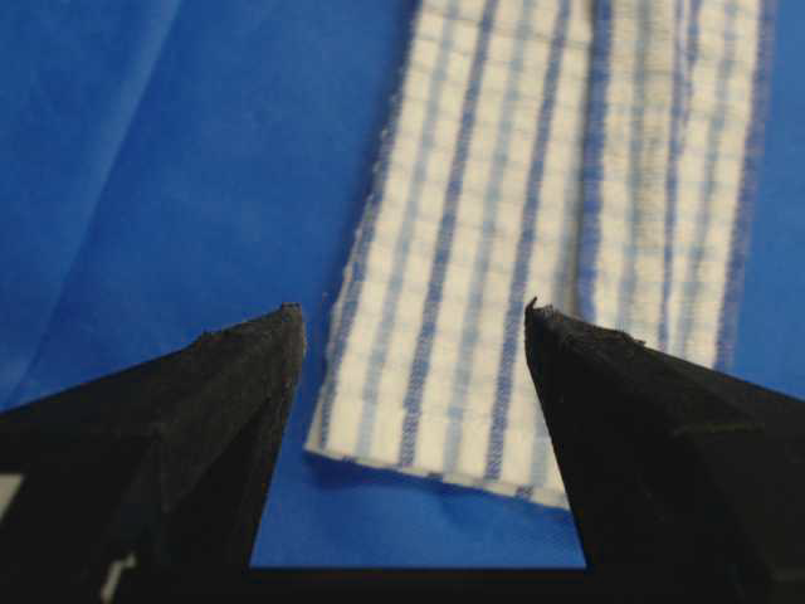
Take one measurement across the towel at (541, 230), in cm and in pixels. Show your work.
Actual size: about 12.7 cm
Edges: (370, 196), (733, 268)
Size in the image = sqrt((733 - 370)^2 + (268 - 196)^2) = 370 px
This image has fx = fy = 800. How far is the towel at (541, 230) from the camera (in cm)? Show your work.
Depth = focal length * actual size / size in the image = 800 * 12.7 / 370 = 27.5 cm
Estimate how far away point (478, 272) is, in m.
0.270
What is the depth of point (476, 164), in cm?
28.3
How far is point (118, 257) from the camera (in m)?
0.267
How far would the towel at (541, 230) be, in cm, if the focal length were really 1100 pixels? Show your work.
Depth = focal length * actual size / size in the image = 1100 * 12.7 / 370 = 37.8 cm
